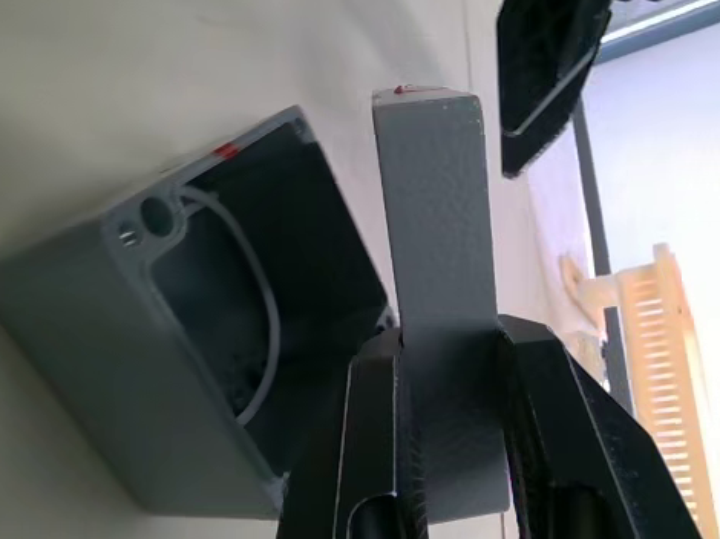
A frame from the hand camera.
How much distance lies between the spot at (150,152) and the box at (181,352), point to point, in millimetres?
Approximately 70 mm.

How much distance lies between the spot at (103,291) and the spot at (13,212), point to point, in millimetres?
Approximately 33 mm.

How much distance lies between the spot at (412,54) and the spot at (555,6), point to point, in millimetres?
Approximately 185 mm.

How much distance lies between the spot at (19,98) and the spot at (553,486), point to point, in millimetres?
Approximately 122 mm.

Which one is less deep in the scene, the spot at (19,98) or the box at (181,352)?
The box at (181,352) is the nearer one.

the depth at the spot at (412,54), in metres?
Maybe 0.336 m.

